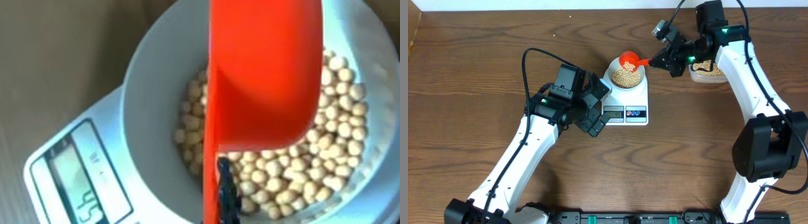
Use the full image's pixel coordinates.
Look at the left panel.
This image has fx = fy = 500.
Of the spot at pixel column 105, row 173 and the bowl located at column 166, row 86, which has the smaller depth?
bowl located at column 166, row 86
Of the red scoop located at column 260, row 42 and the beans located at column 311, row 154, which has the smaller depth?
red scoop
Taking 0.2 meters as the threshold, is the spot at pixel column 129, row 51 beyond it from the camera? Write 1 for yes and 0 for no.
1
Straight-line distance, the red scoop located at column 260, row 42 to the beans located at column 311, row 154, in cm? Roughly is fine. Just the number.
13
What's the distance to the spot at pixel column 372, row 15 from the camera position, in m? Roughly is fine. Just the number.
0.20
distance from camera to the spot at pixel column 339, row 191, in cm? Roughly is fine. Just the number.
22
